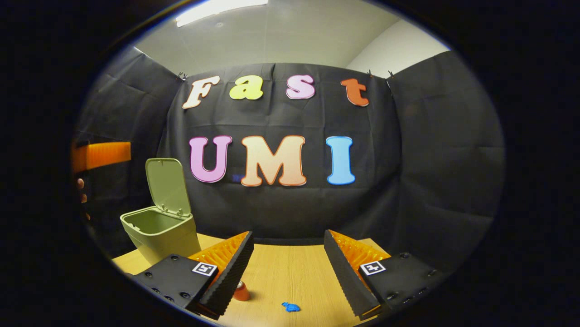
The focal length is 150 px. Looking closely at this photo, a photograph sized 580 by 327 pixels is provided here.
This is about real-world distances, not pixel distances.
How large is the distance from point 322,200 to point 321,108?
617mm

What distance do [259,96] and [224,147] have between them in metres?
0.419

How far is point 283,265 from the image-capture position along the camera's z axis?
1.530 ft

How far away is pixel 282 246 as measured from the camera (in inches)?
24.74

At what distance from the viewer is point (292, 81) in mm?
799

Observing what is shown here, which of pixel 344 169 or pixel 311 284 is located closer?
pixel 311 284

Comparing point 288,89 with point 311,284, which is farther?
point 288,89

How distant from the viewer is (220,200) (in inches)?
31.07

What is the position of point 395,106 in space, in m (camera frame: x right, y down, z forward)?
(0.853, -0.629, 0.811)

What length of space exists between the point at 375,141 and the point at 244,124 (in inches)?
32.14

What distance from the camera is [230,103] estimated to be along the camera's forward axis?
2.587 feet

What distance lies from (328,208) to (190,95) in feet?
4.239

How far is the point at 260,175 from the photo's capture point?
0.789 metres

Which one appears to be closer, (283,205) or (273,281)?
(273,281)

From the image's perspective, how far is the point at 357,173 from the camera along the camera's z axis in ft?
2.618

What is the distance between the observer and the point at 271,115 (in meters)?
0.796

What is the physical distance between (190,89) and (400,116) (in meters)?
1.628

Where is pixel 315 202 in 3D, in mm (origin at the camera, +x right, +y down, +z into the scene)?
(158, 150, 791)

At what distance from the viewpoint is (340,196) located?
79.4 centimetres

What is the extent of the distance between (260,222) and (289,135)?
57.3 centimetres

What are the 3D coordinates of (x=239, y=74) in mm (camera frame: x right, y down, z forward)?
(-342, -842, 787)
